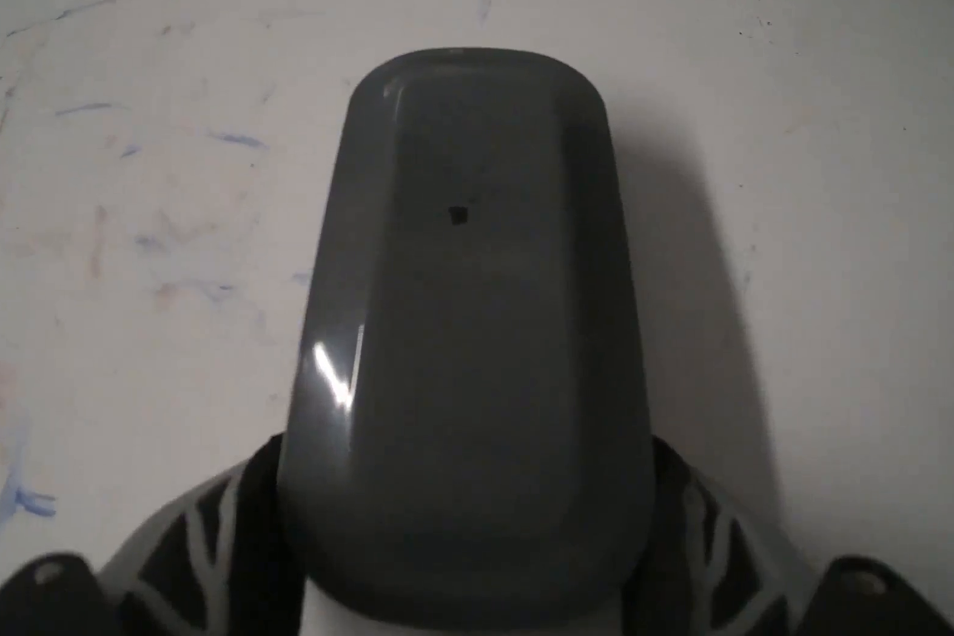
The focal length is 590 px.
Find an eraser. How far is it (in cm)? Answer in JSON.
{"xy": [462, 340], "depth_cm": 9.6}
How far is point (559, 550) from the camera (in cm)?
8.3
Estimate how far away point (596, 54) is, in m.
0.175
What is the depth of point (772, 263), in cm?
13.9
